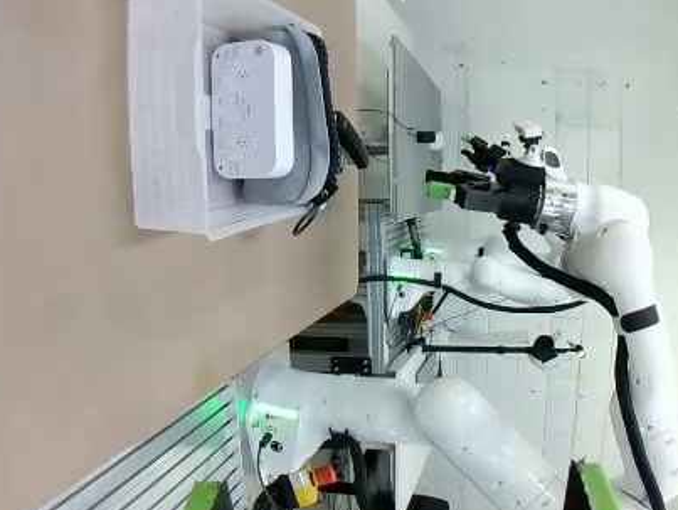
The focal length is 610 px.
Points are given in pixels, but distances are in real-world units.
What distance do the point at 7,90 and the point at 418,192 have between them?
6.562 ft

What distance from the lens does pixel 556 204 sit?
840 millimetres

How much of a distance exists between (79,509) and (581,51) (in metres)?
3.320

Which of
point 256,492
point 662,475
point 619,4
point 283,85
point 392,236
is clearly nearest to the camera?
point 283,85

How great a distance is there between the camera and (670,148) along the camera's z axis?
302.4 cm

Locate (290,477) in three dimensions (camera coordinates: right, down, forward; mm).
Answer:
(-93, 414, 1088)

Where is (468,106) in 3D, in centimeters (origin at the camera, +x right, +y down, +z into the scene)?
(74.1, -86.1, 340.4)

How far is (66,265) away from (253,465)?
68.9 cm

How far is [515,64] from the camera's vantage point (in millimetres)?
3253

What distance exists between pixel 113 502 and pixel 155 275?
0.321 meters

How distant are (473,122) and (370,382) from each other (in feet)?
8.844

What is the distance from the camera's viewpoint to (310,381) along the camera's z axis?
103.5 centimetres

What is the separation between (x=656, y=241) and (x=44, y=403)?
3422 mm

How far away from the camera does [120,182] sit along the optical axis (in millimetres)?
461

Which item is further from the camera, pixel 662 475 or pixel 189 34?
pixel 662 475

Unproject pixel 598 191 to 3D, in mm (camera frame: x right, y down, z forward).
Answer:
(380, -99, 842)

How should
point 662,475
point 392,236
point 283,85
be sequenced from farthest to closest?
point 392,236, point 662,475, point 283,85

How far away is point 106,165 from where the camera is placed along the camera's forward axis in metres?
0.443

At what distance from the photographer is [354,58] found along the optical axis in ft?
3.495

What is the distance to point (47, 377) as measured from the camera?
0.380 m

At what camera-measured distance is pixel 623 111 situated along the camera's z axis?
10.117 ft

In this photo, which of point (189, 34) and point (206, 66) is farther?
point (206, 66)

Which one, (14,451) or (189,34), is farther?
(189,34)
